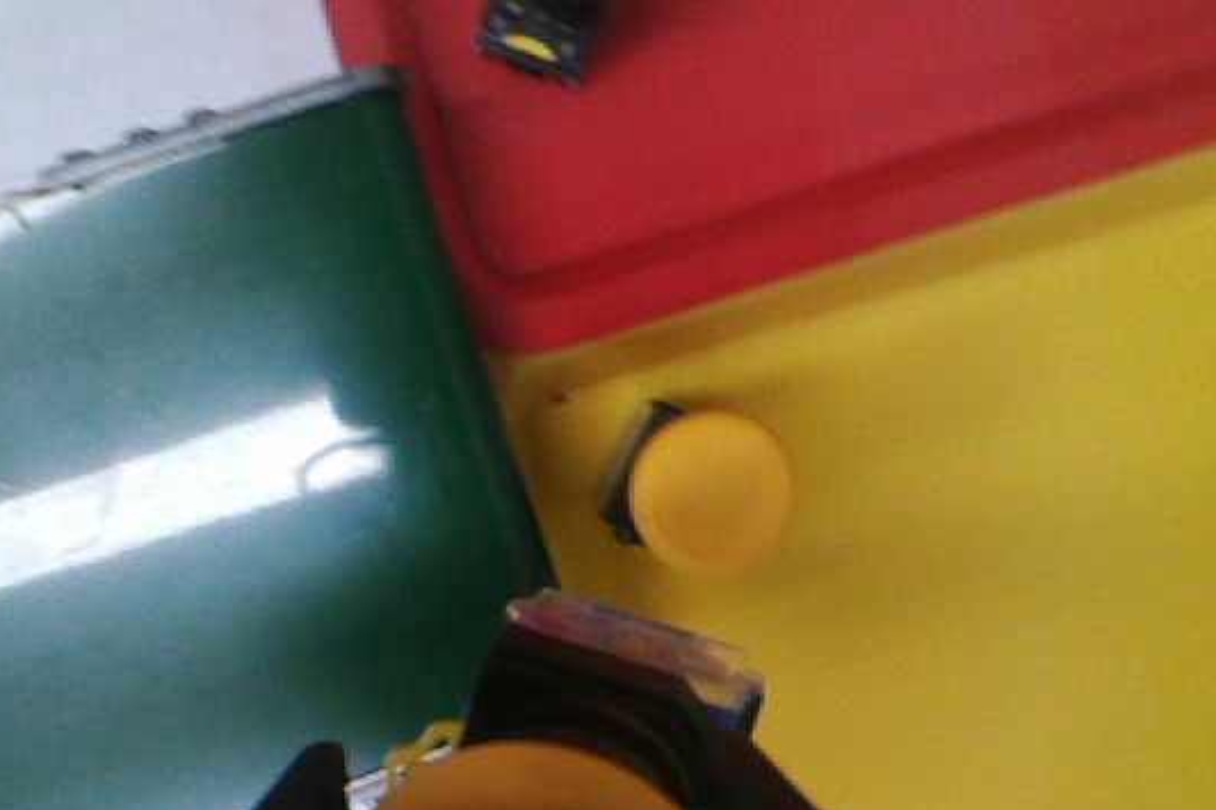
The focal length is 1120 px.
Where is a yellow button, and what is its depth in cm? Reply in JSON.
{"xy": [710, 478], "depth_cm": 25.5}
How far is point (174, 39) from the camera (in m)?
0.310
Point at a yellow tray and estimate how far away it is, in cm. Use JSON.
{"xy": [998, 617], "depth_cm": 33.9}
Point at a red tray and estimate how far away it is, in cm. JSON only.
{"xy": [744, 142], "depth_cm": 32.2}
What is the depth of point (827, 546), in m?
0.334
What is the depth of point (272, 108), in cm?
24.6
